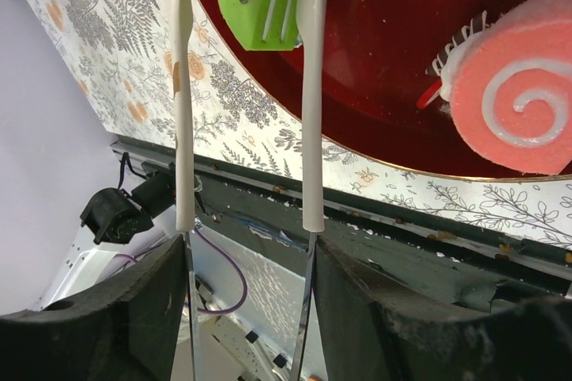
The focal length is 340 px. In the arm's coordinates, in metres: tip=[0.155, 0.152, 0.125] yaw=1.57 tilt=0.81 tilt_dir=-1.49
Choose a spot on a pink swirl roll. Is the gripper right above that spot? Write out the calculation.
Pink swirl roll: at (519, 73)
Where the gripper would land: (397, 113)
Gap right in the image ≈ 0.044 m
Gap up in the image ≈ 0.063 m
Image right, in the arm's axes = (cos(yaw), sin(yaw)) = (cos(1.57), sin(1.57)) = (0.001, 1.000)
Image up, in the arm's axes = (-sin(yaw), cos(yaw)) = (-1.000, 0.001)
Move = gap right × image right + gap up × image up = 0.044 × (0.001, 1.000) + 0.063 × (-1.000, 0.001) = (-0.063, 0.044) m
Goal = tip + move = (0.155, 0.152) + (-0.063, 0.044) = (0.092, 0.196) m
Length of the move = √((-0.063)² + 0.044²) = 0.077 m
Lined up (within 0.02 m)? 0.077 ≥ 0.02, so no
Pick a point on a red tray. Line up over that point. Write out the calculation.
Red tray: at (388, 36)
Where the gripper would land: (397, 113)
Gap right in the image ≈ -0.019 m
Gap up in the image ≈ 0.039 m
Image right, in the arm's axes = (cos(yaw), sin(yaw)) = (cos(1.57), sin(1.57)) = (0.001, 1.000)
Image up, in the arm's axes = (-sin(yaw), cos(yaw)) = (-1.000, 0.001)
Move = gap right × image right + gap up × image up = -0.019 × (0.001, 1.000) + 0.039 × (-1.000, 0.001) = (-0.039, -0.019) m
Goal = tip + move = (0.155, 0.152) + (-0.039, -0.019) = (0.116, 0.133) m
Length of the move = √((-0.039)² + (-0.019)²) = 0.043 m
Already lined up (within 0.02 m)? 0.043 ≥ 0.02, so no
